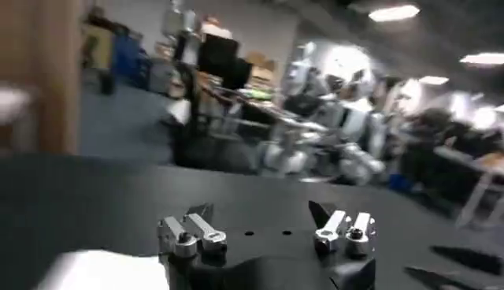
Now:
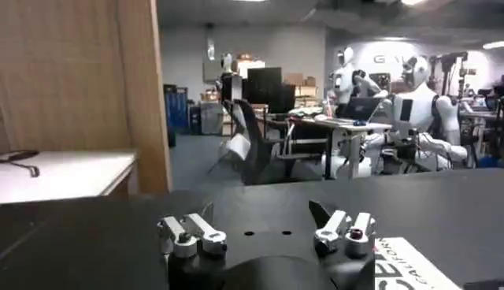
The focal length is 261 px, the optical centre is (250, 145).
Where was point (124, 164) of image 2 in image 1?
[5, 101]
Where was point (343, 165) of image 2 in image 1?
[280, 156]
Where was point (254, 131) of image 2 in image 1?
[193, 101]
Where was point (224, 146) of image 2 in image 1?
[166, 108]
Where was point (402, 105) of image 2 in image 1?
[341, 113]
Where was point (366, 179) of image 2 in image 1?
[276, 180]
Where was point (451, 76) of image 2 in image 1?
[389, 96]
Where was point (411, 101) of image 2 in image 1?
[348, 110]
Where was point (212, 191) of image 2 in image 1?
[98, 160]
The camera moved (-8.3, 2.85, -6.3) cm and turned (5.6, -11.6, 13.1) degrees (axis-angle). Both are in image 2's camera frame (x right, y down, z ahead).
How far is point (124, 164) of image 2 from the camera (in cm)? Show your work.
Same point in image 1: (5, 101)
Lens distortion: small
With the camera's turn undone = (5, 101) rotated by (-5.6, 11.6, -13.1) degrees = (89, 174)
Disparity in x = 89 − 124 = -35 px
Pixels from centre = 89 − 250 = -161 px
Depth = (focal length × move right − pixels from centre × move ahead) ÷ disparity = (261 × (-8.3) − (-161) × (-6.3)) ÷ (-35) = (-2166.3 − 1014.3) ÷ (-35) = -3180.6 ÷ (-35) = 90.9 cm
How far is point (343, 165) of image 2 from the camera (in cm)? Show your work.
Same point in image 1: (280, 156)
Lens distortion: small
With the camera's turn undone = (280, 156) rotated by (-5.6, 11.6, -13.1) degrees = (340, 169)
Disparity in y = 169 − 165 = 4 px, too small to triangulate
Depth ≈ 283.4 cm
